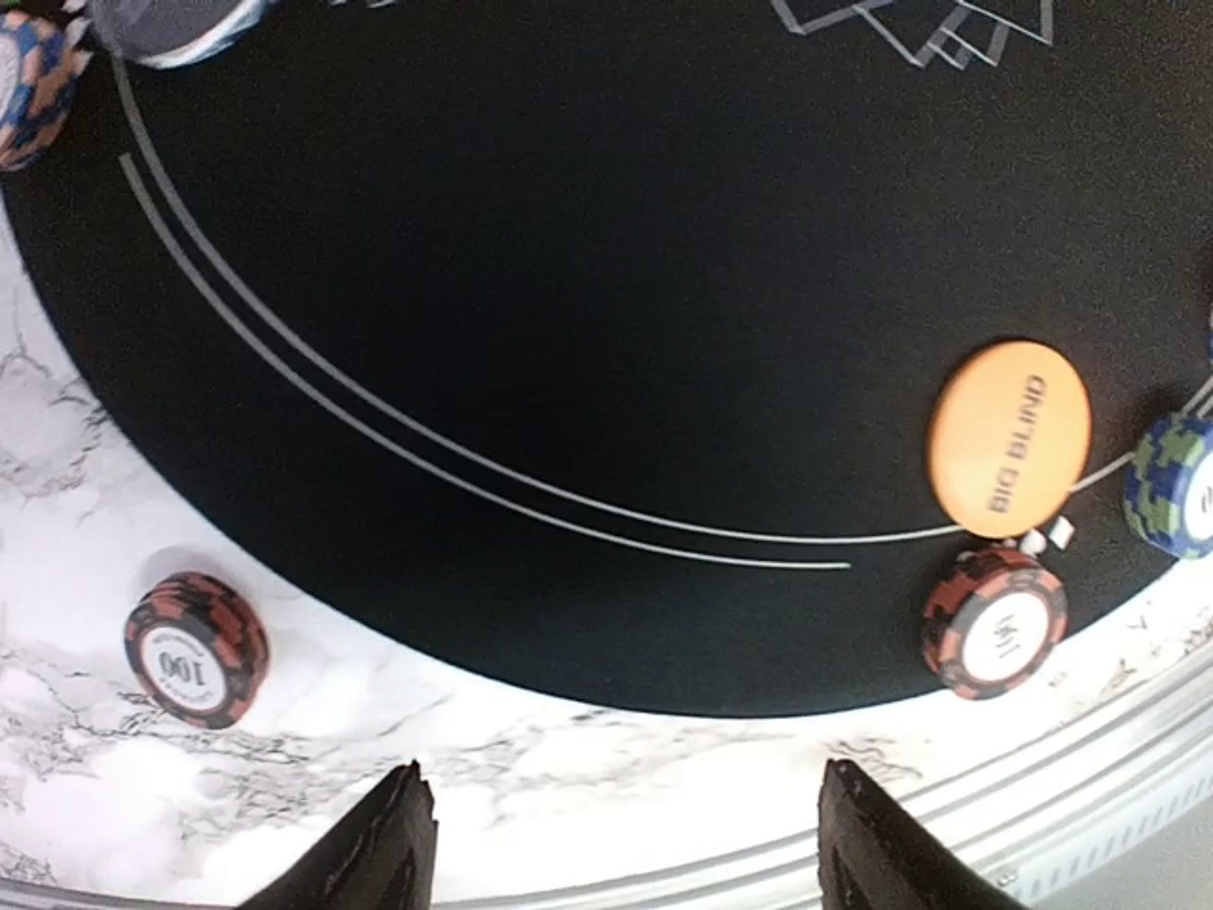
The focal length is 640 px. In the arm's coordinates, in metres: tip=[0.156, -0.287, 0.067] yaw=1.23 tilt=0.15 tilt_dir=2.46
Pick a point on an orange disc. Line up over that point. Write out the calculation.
Orange disc: pixel (1011, 436)
Where the gripper would land: (611, 626)
Offset right in the image ≈ 0.096 m
Offset up in the image ≈ 0.045 m
Image right, in the arm's axes = (cos(yaw), sin(yaw)) = (cos(1.23), sin(1.23)) = (0.334, 0.942)
Image up, in the arm's axes = (-sin(yaw), cos(yaw)) = (-0.942, 0.334)
Move = offset right × image right + offset up × image up = 0.096 × (0.334, 0.942) + 0.045 × (-0.942, 0.334) = (-0.010, 0.105) m
Target = tip + move = (0.156, -0.287) + (-0.010, 0.105) = (0.146, -0.182) m
Length of the move = √((-0.010)² + 0.105²) = 0.105 m
Lined up before moving (within 0.02 m)? 0.105 ≥ 0.02, so no
